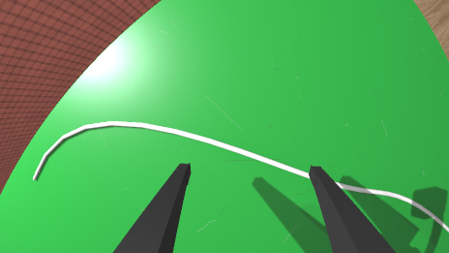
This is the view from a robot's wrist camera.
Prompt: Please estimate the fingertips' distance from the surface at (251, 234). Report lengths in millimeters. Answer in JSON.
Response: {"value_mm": 100}

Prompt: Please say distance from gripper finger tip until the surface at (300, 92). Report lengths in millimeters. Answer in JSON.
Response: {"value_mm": 94}

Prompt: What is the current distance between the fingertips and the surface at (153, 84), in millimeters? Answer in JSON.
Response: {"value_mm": 131}

